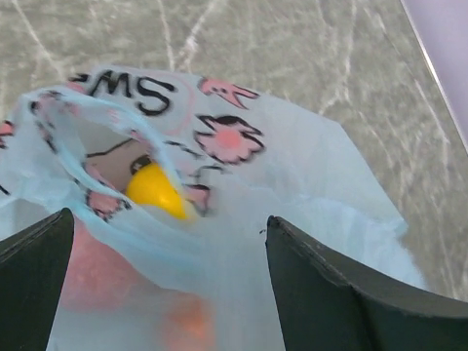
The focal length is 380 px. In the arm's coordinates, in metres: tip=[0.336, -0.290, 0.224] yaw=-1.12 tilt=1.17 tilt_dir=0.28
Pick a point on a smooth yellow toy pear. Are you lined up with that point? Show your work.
Smooth yellow toy pear: at (149, 188)
Spot straight below the gripper: (88, 251)
Error right in the picture ~ 0.037 m
Error up in the picture ~ 0.049 m
Picture right, in the arm's axes = (cos(yaw), sin(yaw)) = (cos(-1.12), sin(-1.12)) = (0.436, -0.900)
Picture up, in the arm's axes = (-sin(yaw), cos(yaw)) = (0.900, 0.436)
Move = error right * picture right + error up * picture up = 0.037 * (0.436, -0.900) + 0.049 * (0.900, 0.436) = (0.060, -0.012) m
New position = tip + move = (0.336, -0.290) + (0.060, -0.012) = (0.396, -0.302) m
Length of the move = sqrt(0.060**2 + (-0.012)**2) = 0.061 m
Lined up (within 0.02 m)? 0.061 >= 0.02, so no
